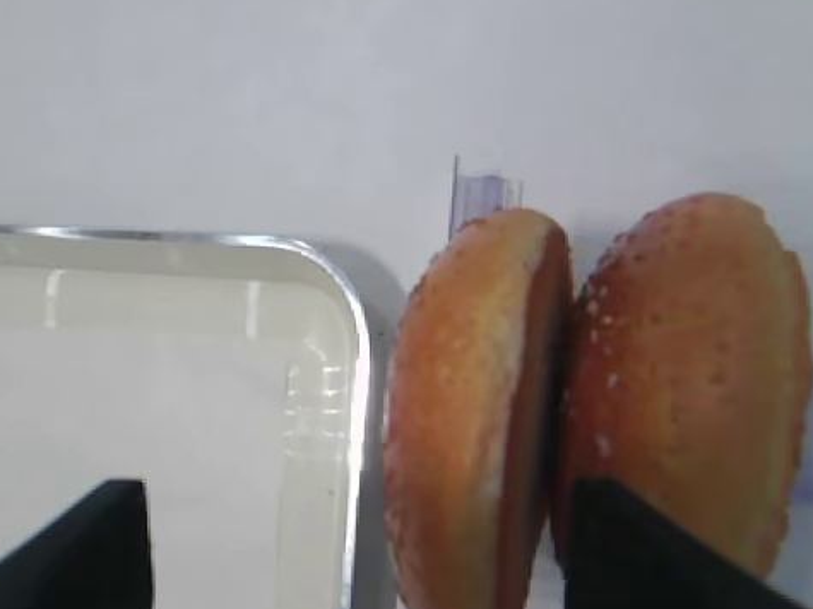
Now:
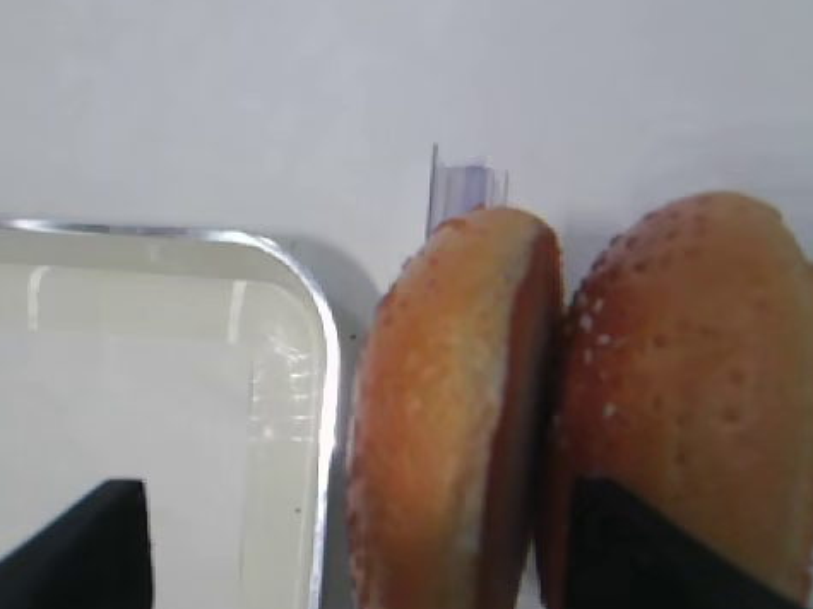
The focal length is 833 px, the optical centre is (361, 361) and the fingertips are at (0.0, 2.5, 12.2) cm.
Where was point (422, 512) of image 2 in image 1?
[451, 463]
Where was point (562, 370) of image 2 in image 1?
[572, 350]
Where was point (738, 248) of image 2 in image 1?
[723, 239]
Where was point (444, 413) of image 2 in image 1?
[470, 378]
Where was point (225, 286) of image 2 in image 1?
[244, 285]
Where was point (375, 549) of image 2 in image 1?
[409, 499]
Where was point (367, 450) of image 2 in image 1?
[402, 415]
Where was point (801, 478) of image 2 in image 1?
[777, 431]
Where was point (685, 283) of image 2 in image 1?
[677, 269]
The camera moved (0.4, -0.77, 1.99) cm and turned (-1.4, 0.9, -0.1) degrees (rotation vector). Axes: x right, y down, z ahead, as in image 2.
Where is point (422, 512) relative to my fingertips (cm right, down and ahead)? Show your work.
Same point in image 1: (451, 463)
Lens distortion: small
Corrected for the turn = (451, 463) rotated by (1.4, -0.9, 0.1) degrees = (437, 442)
Disparity in y = 442 - 512 = -70 px
Pixels from centre = 442 - 361 = 81 px
Depth = (focal length * move down - pixels from centre * move ahead) / disparity = (833 * (-0.77) - 81 * 1.99) / (-70) = (-641.41 - 161.19) / (-70) = -802.6 / (-70) = 11.5 cm
Right of the camera = (x - centre x) * depth / focal length = (422 - 361) * 11.5 / 833 = 0.8 cm
Down from the camera = (y - centre y) * depth / focal length = (512 - 361) * 11.5 / 833 = 2.1 cm
From the fingertips = (right, down, depth) - fingertips = (0.8, 2.1, 11.5) - (0.0, 2.5, 12.2) = (0.8, -0.4, -0.7) cm
Between the fingers? yes
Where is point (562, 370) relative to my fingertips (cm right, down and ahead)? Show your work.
Same point in image 1: (572, 350)
Lens distortion: small
Corrected for the turn = (572, 350) rotated by (1.4, -0.9, 0.1) degrees = (558, 330)
Disparity in y = 330 - 370 = -40 px
Pixels from centre = 330 - 361 = -31 px
Depth = (focal length * move down - pixels from centre * move ahead) / disparity = (833 * (-0.77) - (-31) * 1.99) / (-40) = (-641.41 - (-61.69)) / (-40) = -579.72 / (-40) = 14.5 cm
Right of the camera = (x - centre x) * depth / focal length = (562 - 361) * 14.5 / 833 = 3.5 cm
Down from the camera = (y - centre y) * depth / focal length = (370 - 361) * 14.5 / 833 = 0.2 cm
From the fingertips = (right, down, depth) - fingertips = (3.5, 0.2, 14.5) - (0.0, 2.5, 12.2) = (3.5, -2.3, 2.3) cm
Between the fingers? no
